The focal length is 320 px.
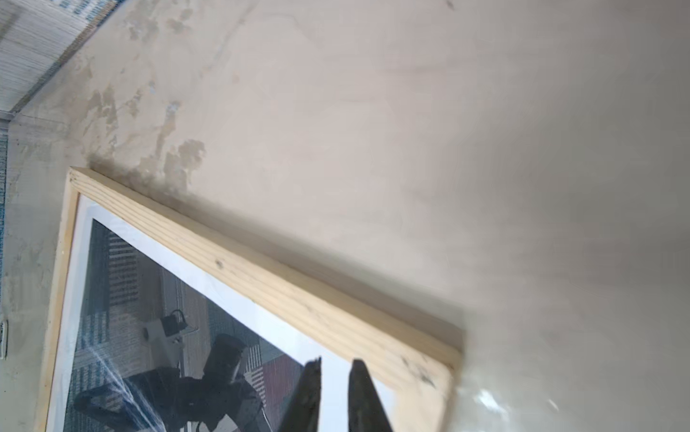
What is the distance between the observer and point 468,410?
0.145 m

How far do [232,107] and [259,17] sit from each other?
6.2cm

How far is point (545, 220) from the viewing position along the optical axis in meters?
0.130

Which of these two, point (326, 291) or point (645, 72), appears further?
point (326, 291)

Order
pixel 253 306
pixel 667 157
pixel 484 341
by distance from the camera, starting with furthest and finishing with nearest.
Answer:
pixel 253 306, pixel 484 341, pixel 667 157

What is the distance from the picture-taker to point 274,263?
7.72 inches

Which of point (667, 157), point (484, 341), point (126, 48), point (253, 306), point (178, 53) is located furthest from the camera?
point (126, 48)

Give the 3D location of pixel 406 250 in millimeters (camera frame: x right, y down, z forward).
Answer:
(30, 15, 160)

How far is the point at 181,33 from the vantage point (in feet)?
0.896

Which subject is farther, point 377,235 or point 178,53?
point 178,53

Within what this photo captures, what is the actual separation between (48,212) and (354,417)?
1.885 ft

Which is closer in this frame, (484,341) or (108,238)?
(484,341)

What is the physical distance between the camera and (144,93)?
0.306m

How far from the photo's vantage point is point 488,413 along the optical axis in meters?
0.140

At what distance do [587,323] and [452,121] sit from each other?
9.0cm

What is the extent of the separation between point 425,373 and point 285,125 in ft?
0.496

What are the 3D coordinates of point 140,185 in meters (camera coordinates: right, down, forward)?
(-0.197, -0.028, 0.305)

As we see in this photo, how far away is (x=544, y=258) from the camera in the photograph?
0.130 m

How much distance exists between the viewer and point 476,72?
0.471 feet

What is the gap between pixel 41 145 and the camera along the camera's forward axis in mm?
482

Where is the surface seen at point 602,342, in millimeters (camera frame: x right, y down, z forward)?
(92, 42, 121)

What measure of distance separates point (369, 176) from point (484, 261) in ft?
0.221

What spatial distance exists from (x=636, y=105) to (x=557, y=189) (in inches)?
1.40
